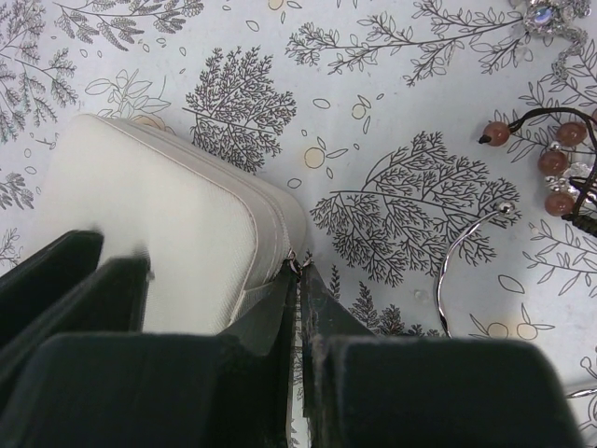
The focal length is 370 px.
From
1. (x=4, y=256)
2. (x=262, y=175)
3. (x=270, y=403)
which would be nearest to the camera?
(x=270, y=403)

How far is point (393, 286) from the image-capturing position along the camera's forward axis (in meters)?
0.142

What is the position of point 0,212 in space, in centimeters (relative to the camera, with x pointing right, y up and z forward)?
(-20.1, 1.1, 24.1)

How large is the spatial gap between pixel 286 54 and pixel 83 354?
152 mm

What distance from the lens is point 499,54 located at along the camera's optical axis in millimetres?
126

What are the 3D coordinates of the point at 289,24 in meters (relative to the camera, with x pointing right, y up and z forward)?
(-0.005, 0.088, 0.157)

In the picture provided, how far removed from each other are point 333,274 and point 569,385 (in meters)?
0.089

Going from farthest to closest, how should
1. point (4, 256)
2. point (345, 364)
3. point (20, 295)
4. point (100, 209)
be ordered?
1. point (4, 256)
2. point (100, 209)
3. point (20, 295)
4. point (345, 364)

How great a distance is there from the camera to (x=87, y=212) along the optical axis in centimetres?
14.2

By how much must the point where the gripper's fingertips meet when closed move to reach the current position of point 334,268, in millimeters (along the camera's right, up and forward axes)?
(14, 2, 2)

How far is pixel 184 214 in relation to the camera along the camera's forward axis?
123 mm

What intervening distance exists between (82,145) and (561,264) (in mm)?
181

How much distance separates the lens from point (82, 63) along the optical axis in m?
0.207

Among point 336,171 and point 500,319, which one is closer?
point 500,319

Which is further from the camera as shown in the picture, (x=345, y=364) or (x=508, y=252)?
(x=508, y=252)

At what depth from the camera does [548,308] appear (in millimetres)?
122

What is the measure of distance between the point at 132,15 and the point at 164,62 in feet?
0.118

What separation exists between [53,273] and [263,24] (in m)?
0.132

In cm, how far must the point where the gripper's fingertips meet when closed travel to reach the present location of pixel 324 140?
5.6

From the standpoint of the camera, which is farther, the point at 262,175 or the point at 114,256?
the point at 262,175

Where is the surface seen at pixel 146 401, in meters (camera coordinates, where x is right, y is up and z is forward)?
(-0.013, -0.015, 0.031)

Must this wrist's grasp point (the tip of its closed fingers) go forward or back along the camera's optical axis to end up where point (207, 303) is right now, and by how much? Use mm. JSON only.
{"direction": "back", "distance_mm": 29}

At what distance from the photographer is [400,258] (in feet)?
0.462

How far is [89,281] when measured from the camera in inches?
4.56

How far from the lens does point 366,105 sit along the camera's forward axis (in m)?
0.145

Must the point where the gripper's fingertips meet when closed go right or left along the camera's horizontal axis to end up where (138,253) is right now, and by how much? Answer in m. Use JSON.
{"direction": "left", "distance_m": 0.059}
